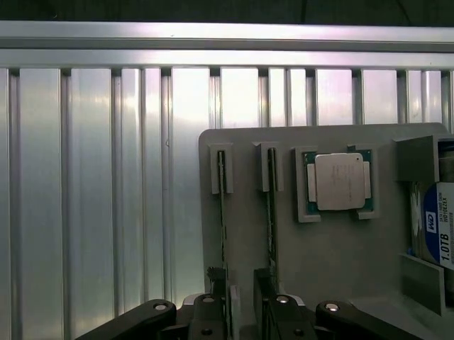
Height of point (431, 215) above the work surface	35 mm
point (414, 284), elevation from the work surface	21 mm
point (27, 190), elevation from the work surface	0 mm
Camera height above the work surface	228 mm
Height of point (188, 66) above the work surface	0 mm
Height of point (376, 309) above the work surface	21 mm
